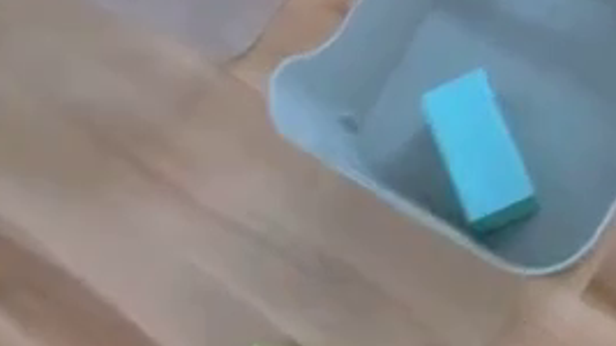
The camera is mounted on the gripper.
Give me the depth of the light blue block. Give it in cm. Reply in plain English.
Answer:
The range from the camera to the light blue block is 31.5 centimeters.
how big is the light blue block lengthwise
Give it in cm. Reply in plain English.
Answer:
The length of the light blue block is about 6.7 centimeters.
To pick up the light blue block, how wide is it across (cm)? Reply in plain English.
Answer:
The width across the light blue block works out to 3.1 centimeters.
